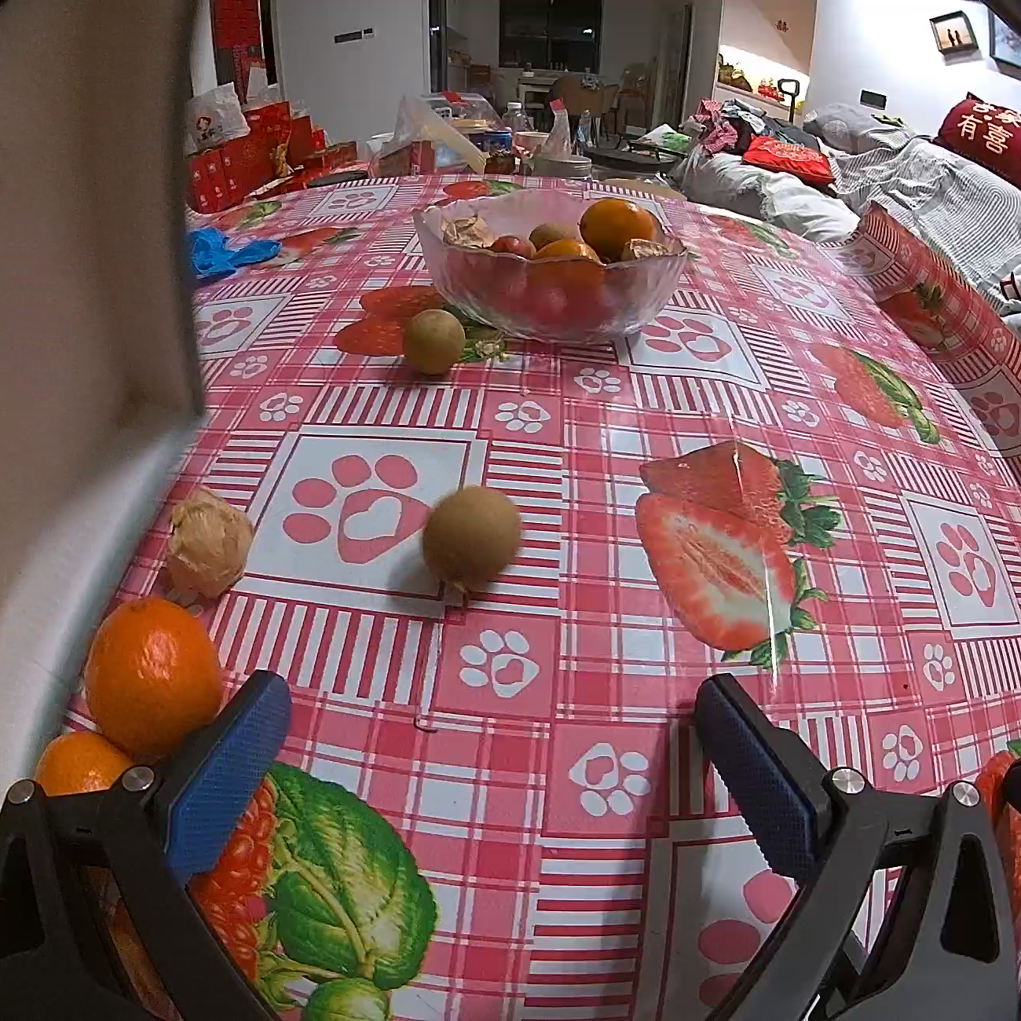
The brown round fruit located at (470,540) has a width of 3 cm.
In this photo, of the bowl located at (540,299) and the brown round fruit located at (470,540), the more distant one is the bowl.
